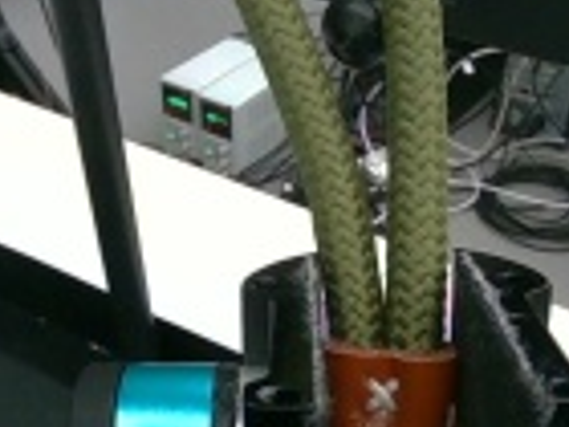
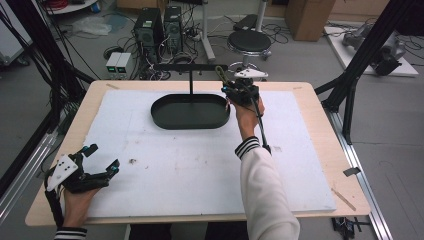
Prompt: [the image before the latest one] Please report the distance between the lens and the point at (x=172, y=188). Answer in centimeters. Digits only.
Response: 42.8

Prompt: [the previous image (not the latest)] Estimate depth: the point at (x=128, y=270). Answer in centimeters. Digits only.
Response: 25.3

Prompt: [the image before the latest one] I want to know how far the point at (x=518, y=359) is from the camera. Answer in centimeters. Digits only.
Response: 7.4

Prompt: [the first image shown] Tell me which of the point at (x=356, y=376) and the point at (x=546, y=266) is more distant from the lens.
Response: point at (x=546, y=266)

